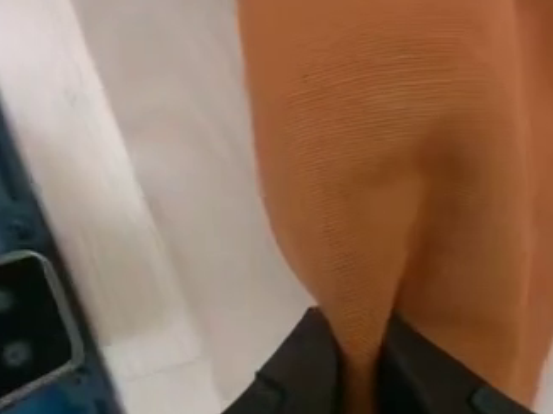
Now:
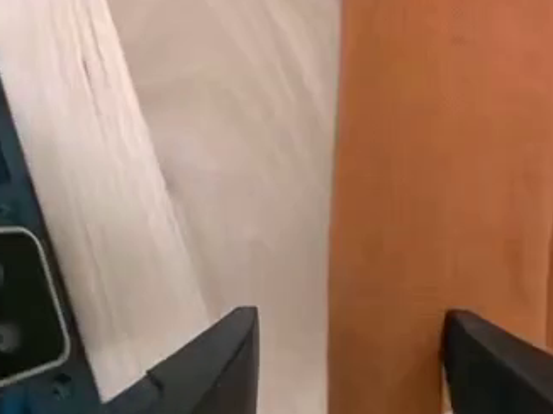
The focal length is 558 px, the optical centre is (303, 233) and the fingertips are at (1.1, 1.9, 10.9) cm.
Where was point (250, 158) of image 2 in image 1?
[214, 181]
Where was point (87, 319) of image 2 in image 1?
[95, 317]
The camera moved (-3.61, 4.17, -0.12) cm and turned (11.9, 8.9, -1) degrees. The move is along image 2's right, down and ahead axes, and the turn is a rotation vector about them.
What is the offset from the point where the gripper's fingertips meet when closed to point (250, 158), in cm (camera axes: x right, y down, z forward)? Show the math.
Same point in image 1: (214, 181)
Lens distortion: small
With the camera's turn undone = (214, 181) rotated by (-11.9, -8.9, 1) degrees = (121, 295)
Parallax in y = 295 - 158 = 137 px
Pixels from centre = 295 - 233 = 62 px
Depth = (focal length · move down - pixels from centre · move ahead) / parallax = (558 · 4.17 - 62 · (-0.12)) / 137 = (2326.86 - (-7.44)) / 137 = 2334.3 / 137 = 17.0 cm
Right of the camera = (x - centre x) · depth / focal length = (250 - 303) · 17.0 / 558 = -1.6 cm
Down from the camera = (y - centre y) · depth / focal length = (158 - 233) · 17.0 / 558 = -2.3 cm
Offset = (right, down, depth) - fingertips = (-1.6, -2.3, 17.0) - (1.1, 1.9, 10.9) = (-2.7, -4.2, 6.1) cm
Between the fingers? no
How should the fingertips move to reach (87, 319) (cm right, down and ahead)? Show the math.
Same point in image 1: (95, 317)
Lens distortion: small
With the camera's turn undone = (95, 317) rotated by (-11.9, -8.9, 1) degrees = (-30, 448)
Parallax in y = 448 - 319 = 129 px
Pixels from centre = 448 - 233 = 215 px
Depth = (focal length · move down - pixels from centre · move ahead) / parallax = (558 · 4.17 - 215 · (-0.12)) / 129 = (2326.86 - (-25.8)) / 129 = 2352.66 / 129 = 18.2 cm
Right of the camera = (x - centre x) · depth / focal length = (87 - 303) · 18.2 / 558 = -7.0 cm
Down from the camera = (y - centre y) · depth / focal length = (319 - 233) · 18.2 / 558 = 2.8 cm
Offset = (right, down, depth) - fingertips = (-7.0, 2.8, 18.2) - (1.1, 1.9, 10.9) = (-8.1, 0.9, 7.3) cm
Between the fingers? no
